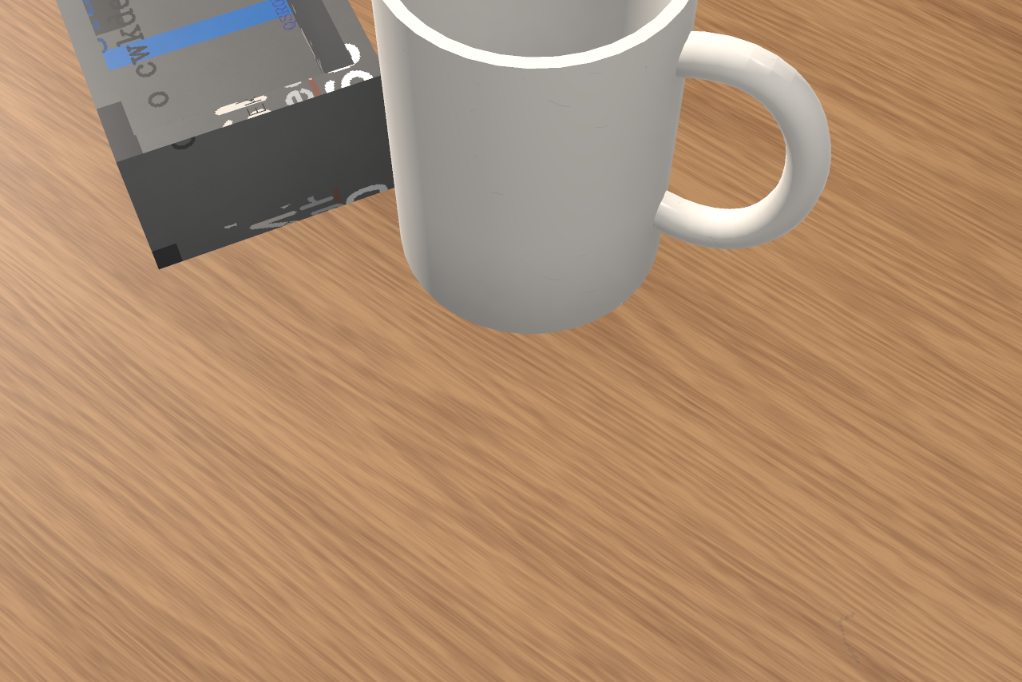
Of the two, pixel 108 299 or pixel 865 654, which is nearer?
pixel 865 654

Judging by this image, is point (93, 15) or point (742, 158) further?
point (93, 15)

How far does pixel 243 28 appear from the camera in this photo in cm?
40.0

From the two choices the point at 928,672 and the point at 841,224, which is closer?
the point at 928,672

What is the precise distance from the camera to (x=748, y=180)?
0.374 m

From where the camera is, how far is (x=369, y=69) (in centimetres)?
33.6

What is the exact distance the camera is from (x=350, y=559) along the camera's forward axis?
31.6 centimetres

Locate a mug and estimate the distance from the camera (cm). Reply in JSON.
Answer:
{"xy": [567, 148], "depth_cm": 28.6}

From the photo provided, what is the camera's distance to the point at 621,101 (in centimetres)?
27.9

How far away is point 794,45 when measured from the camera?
400 mm

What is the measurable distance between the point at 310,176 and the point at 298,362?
0.163 feet

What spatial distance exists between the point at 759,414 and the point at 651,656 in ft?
0.226

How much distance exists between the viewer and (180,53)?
39.5 cm

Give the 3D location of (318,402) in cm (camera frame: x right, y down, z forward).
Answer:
(-4.8, 1.5, 33.8)

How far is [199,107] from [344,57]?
6.0 cm

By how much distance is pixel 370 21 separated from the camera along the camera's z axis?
0.406 m

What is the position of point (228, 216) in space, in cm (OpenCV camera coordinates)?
(-7.4, -3.3, 35.3)

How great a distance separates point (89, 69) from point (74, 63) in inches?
2.65
